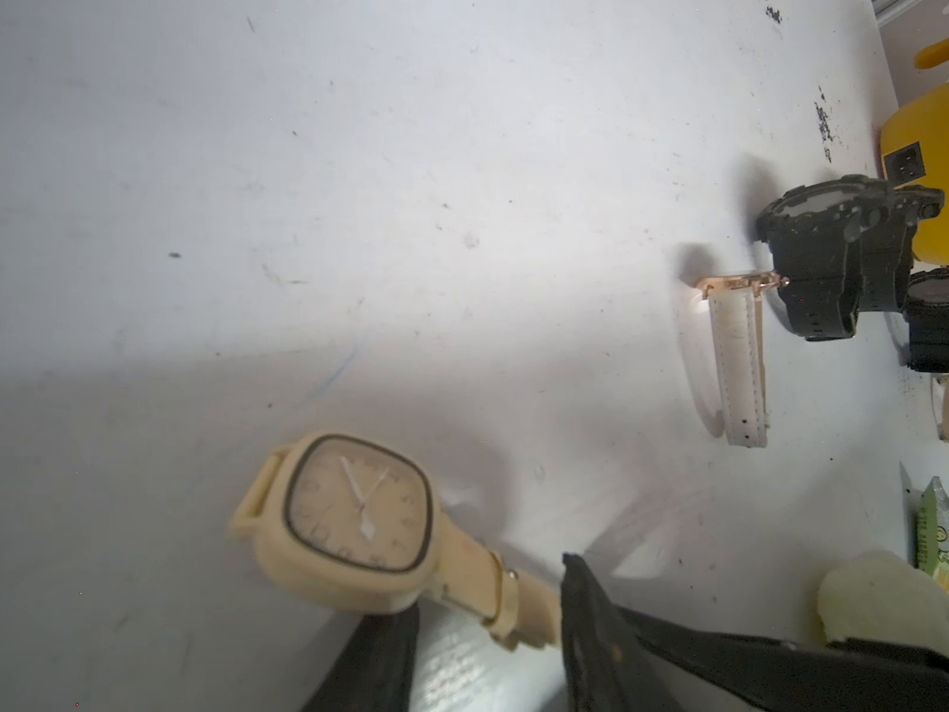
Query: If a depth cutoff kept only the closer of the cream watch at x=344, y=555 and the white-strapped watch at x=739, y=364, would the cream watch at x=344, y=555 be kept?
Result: Yes.
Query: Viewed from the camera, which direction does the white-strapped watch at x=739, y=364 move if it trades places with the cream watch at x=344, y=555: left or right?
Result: Left.
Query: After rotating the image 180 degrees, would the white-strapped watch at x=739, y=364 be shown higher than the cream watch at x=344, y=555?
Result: No.
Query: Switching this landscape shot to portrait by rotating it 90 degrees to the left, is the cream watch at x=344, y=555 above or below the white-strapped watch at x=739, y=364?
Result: Below.
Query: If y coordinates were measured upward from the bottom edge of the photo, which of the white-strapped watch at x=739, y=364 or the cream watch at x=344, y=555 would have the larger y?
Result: The white-strapped watch.
